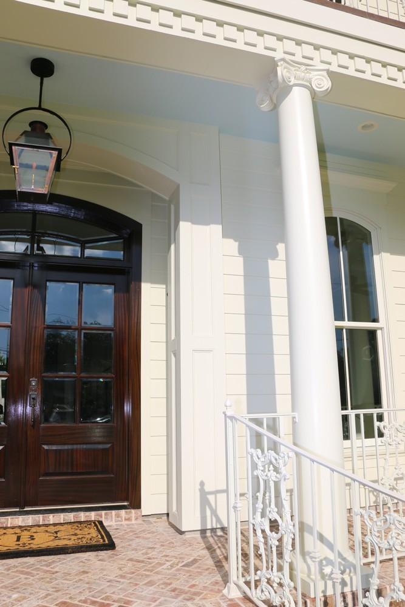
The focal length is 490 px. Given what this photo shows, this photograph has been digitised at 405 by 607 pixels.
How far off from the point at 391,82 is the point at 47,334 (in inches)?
133

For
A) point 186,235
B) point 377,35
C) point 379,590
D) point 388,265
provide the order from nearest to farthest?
point 379,590 < point 377,35 < point 186,235 < point 388,265

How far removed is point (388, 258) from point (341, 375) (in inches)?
54.2

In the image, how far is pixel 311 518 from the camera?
2.61m

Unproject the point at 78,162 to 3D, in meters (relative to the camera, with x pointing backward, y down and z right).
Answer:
(-4.43, -1.27, -1.12)

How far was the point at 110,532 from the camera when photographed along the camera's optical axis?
3.81m

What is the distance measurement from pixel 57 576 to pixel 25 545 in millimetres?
606

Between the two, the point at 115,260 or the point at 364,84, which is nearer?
the point at 364,84

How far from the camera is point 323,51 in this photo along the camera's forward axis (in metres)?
3.10

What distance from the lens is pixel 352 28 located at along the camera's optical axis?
314 centimetres

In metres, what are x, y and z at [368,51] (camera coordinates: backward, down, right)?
(-3.17, -1.63, 1.08)

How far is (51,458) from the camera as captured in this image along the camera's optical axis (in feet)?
13.8

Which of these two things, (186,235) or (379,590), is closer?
(379,590)

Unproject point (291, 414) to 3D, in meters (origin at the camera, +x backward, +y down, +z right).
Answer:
(-2.82, 0.64, 0.51)

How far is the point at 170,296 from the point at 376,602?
2.88 meters

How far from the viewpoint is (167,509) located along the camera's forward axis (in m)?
4.26

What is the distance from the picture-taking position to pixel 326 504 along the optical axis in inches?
102

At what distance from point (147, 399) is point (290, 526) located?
2349 millimetres

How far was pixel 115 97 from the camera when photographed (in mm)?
3953

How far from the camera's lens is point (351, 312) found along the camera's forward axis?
5004 mm

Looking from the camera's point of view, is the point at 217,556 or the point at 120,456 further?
the point at 120,456

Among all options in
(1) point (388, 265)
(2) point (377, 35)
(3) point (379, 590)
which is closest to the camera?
(3) point (379, 590)

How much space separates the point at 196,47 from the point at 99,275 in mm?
2336
